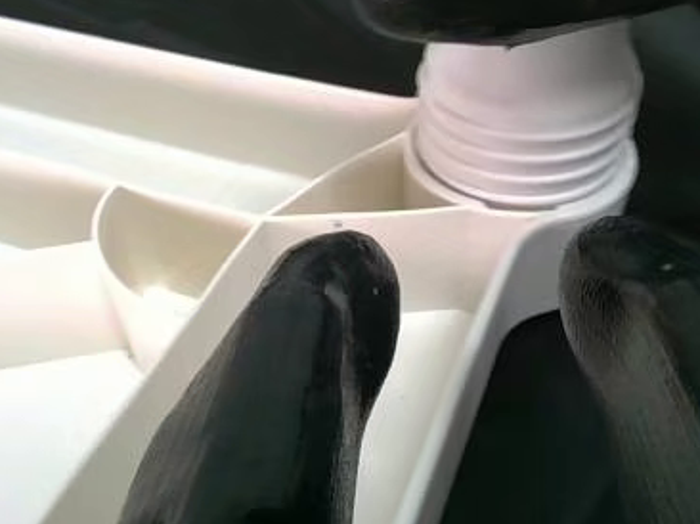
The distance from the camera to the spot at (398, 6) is 11.3 cm.
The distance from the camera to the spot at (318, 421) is 6.7 cm.
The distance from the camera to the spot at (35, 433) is 17.5 cm.
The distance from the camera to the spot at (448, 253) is 17.7 cm.
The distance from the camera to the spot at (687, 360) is 6.7 cm.
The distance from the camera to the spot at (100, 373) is 18.4 cm.
